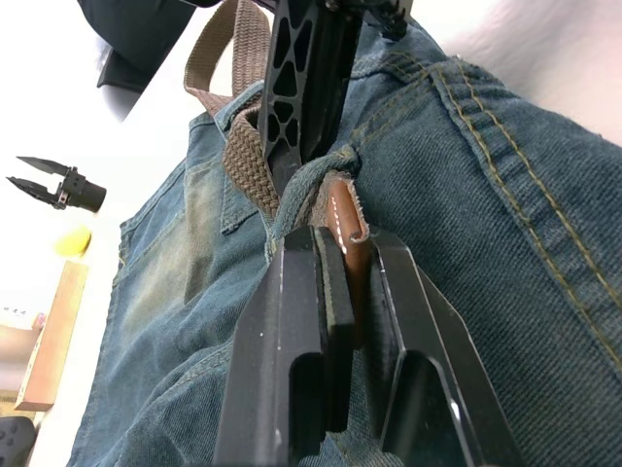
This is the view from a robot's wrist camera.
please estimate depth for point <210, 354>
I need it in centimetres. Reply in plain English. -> The camera sees point <210, 354> at a depth of 20.4 cm.
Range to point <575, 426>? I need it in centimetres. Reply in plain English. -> Looking through the camera, point <575, 426> is about 7.3 cm away.
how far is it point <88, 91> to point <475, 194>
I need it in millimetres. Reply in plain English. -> Point <88, 91> and point <475, 194> sit about 971 mm from each other.
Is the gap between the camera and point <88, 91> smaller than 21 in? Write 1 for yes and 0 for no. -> 0
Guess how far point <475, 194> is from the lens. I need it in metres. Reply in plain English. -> The distance from the camera to point <475, 194> is 0.102 m.
